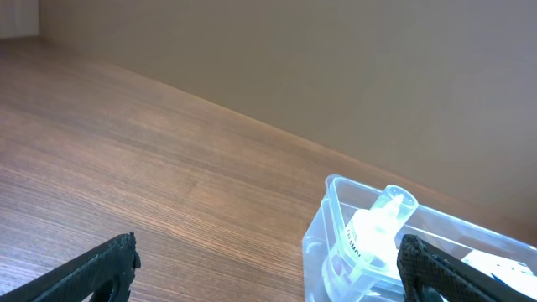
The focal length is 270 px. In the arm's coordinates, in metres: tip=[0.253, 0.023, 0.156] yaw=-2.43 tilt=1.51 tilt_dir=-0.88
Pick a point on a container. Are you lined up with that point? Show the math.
Container: at (370, 281)
Spot straight below the gripper: below the picture
Error right in the picture: about 0.118 m
Error up in the picture: about 0.069 m
Picture right, in the arm's axes = (cos(yaw), sin(yaw)) = (cos(-2.43), sin(-2.43)) = (-0.757, -0.653)
Picture up, in the arm's axes = (-sin(yaw), cos(yaw)) = (0.653, -0.757)
Move = error right * picture right + error up * picture up = 0.118 * (-0.757, -0.653) + 0.069 * (0.653, -0.757) = (-0.044, -0.129) m
New position = tip + move = (0.253, 0.023) + (-0.044, -0.129) = (0.209, -0.106) m
Length of the move = sqrt((-0.044)^2 + (-0.129)^2) = 0.136 m
Lined up (within 0.02 m)? 0.136 >= 0.02, so no
